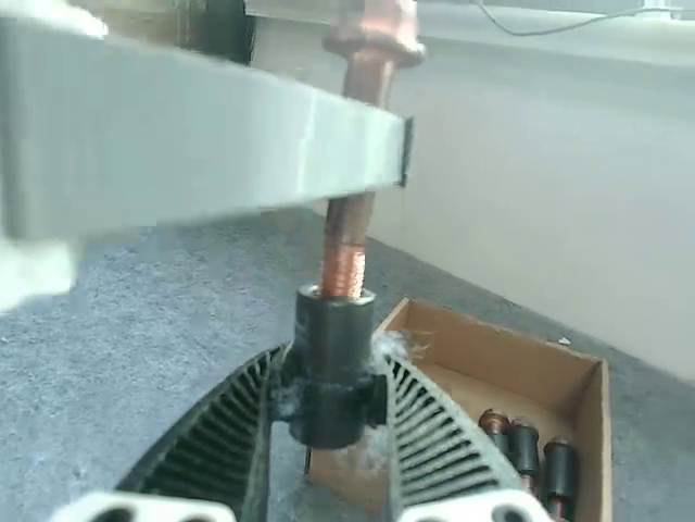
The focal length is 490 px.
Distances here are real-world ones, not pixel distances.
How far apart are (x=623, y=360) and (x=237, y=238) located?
426 mm

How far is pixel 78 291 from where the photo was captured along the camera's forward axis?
17.15 inches

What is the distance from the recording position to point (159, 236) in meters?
0.567

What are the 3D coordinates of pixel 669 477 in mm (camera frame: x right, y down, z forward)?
(199, 139, 315)

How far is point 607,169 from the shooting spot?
1.409 feet

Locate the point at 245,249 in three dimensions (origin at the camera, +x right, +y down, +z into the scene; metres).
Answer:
(-0.131, -0.014, 0.563)

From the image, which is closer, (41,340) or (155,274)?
(41,340)

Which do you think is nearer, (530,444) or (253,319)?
(530,444)

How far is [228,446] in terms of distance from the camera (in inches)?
3.40

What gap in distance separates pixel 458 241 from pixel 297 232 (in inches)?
8.21

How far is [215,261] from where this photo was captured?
0.523 meters

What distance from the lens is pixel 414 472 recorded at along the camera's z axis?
0.082 meters

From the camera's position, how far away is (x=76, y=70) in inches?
1.89

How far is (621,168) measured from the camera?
0.422 metres

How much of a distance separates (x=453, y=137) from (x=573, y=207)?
145 mm

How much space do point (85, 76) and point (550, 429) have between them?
0.355 metres

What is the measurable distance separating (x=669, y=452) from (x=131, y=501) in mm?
376

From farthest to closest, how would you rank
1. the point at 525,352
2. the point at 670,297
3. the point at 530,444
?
1. the point at 670,297
2. the point at 525,352
3. the point at 530,444

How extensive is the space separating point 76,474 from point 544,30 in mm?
460

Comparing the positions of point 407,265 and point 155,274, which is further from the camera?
point 407,265

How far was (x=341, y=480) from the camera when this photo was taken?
0.267 meters

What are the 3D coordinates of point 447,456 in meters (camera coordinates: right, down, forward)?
(0.015, 0.034, 0.085)

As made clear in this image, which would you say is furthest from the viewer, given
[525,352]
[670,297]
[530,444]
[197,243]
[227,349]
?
[197,243]
